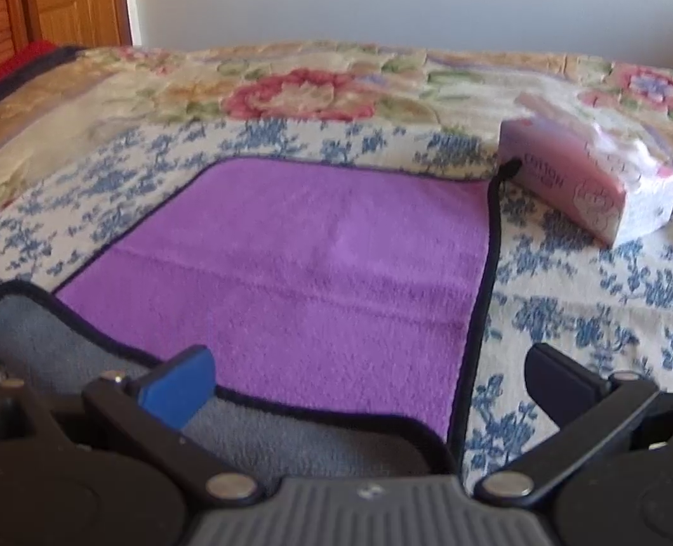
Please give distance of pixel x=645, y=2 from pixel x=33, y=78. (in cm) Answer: about 169 centimeters
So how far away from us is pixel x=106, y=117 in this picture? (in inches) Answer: about 26 inches
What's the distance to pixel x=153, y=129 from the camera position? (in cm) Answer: about 56 centimeters
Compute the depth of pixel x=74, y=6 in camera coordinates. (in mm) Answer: about 1341 millimeters
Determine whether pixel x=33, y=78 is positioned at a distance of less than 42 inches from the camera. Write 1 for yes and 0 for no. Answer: 1
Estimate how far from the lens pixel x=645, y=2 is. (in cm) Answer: about 108 centimeters
